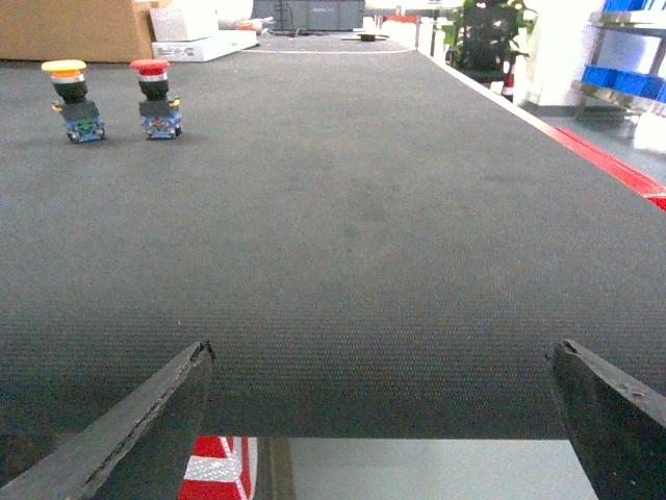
In this image, the dark conveyor belt sits on the gripper's right.
The along-axis distance from the fingertips to the dark conveyor belt works out to 6.1in.
